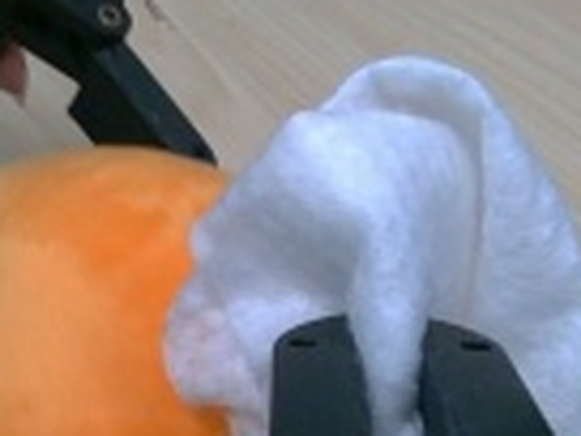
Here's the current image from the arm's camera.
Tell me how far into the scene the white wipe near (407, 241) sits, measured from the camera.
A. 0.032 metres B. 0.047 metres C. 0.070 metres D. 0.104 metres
D

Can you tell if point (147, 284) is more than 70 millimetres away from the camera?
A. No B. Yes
B

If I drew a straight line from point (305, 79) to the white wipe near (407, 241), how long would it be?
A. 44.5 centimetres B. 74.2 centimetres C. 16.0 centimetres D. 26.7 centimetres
D

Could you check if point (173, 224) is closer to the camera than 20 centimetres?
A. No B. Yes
B

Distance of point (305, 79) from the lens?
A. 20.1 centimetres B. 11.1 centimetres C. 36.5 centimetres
C

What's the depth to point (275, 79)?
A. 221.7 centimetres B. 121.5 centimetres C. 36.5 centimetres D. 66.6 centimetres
C

